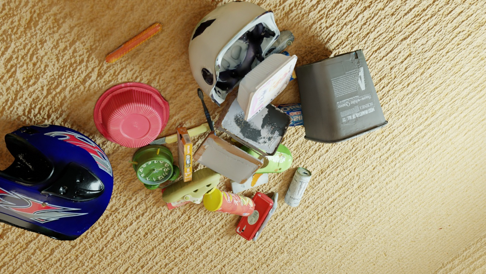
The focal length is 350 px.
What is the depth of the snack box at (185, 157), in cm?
100.1
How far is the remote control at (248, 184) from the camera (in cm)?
120.9
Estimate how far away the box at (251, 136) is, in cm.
97.8
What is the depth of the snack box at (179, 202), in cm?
113.0
